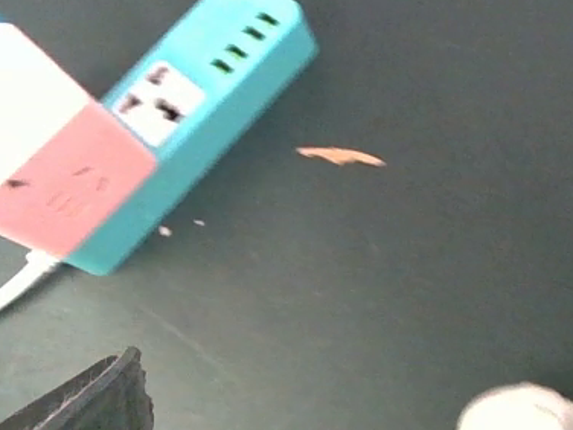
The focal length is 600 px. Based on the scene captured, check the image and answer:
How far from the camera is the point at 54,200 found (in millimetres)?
238

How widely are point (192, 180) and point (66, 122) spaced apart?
8.7 centimetres

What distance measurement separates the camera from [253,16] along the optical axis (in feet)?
0.926

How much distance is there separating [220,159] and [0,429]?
0.758ft

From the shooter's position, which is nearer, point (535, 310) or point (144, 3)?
point (535, 310)

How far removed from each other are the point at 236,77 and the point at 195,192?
0.199ft

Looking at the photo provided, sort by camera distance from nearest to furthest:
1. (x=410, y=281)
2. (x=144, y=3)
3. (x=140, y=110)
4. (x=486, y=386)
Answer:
1. (x=486, y=386)
2. (x=410, y=281)
3. (x=140, y=110)
4. (x=144, y=3)

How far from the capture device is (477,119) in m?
0.268

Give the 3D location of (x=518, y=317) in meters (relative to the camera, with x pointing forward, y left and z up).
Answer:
(0.237, -0.095, -0.042)

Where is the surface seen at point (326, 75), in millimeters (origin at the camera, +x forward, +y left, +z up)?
(297, -20, 70)

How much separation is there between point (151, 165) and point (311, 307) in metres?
0.092

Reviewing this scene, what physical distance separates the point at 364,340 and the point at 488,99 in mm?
124

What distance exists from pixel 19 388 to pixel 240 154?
14.6cm

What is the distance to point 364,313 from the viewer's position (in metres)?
0.256

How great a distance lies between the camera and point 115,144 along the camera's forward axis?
0.241 m

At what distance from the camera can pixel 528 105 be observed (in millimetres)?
263

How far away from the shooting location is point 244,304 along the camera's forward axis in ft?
0.893

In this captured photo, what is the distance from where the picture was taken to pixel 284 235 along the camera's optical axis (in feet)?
0.909

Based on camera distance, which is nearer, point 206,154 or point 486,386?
point 486,386

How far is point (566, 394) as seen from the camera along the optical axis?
0.224 m

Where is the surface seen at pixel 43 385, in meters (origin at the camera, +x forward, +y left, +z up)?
(0.288, 0.109, -0.076)

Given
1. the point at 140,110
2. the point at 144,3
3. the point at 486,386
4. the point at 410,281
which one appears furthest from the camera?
the point at 144,3

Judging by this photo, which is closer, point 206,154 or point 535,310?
point 535,310
